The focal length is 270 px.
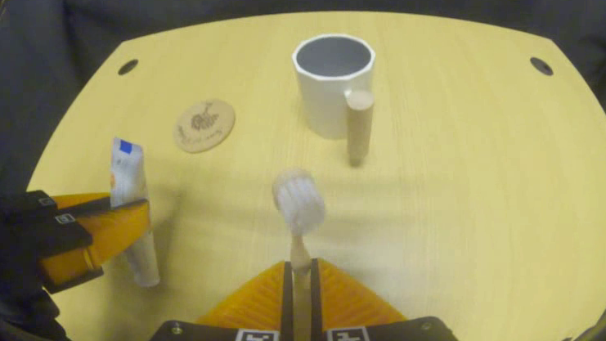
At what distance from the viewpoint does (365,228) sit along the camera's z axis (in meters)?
0.249

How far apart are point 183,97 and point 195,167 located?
0.148 meters

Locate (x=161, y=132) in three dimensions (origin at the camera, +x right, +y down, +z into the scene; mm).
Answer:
(-206, -58, 339)

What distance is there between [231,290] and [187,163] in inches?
7.17

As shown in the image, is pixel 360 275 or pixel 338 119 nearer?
pixel 360 275

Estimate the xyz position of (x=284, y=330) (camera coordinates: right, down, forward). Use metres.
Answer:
(-0.006, 0.065, 0.077)

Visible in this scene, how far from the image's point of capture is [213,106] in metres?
0.347

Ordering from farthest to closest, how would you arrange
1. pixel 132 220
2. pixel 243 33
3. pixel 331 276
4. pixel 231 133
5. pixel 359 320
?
pixel 243 33 > pixel 231 133 > pixel 132 220 > pixel 331 276 > pixel 359 320

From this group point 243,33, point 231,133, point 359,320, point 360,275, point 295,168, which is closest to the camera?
point 359,320

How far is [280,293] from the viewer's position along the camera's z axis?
107 millimetres

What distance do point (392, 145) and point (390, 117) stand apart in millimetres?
47

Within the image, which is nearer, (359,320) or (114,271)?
(359,320)

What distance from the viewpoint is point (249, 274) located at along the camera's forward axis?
0.239m

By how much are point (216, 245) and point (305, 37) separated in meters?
0.401

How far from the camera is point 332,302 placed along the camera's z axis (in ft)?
0.326

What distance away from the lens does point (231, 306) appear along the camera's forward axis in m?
0.094

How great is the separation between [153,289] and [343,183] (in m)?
0.258

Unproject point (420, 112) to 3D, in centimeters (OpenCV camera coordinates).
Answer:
(15.1, -8.1, 30.4)

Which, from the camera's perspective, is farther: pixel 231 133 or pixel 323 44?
pixel 231 133

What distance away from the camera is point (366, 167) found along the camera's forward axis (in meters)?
0.281

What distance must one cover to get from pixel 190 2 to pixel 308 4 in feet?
1.096

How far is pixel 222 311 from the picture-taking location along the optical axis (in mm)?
89

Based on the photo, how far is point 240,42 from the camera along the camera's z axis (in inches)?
16.63
